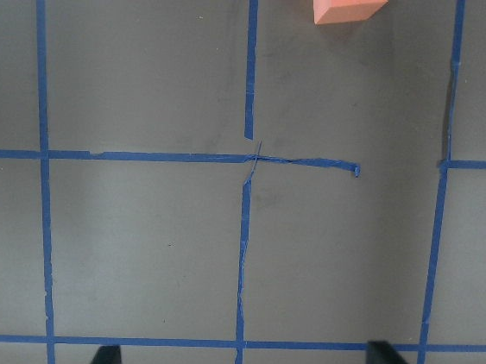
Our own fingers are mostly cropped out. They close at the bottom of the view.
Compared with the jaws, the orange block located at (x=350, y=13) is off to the right.
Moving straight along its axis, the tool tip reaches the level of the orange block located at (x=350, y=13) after 11.4 inches.
